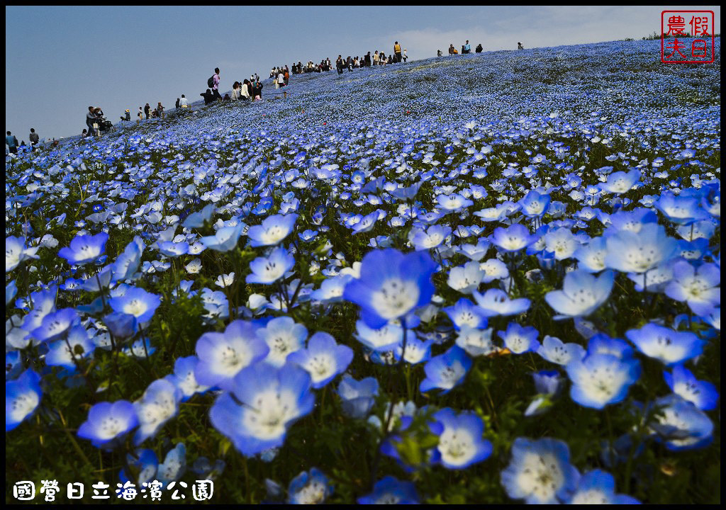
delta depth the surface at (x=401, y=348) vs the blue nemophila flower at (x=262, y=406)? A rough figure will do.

Roughly 5 cm.

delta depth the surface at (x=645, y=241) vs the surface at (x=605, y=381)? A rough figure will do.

Roughly 2 cm.

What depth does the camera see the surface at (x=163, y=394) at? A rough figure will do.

Roughly 16 cm.

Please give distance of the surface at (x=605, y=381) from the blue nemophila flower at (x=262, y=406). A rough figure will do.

Roughly 10 cm.

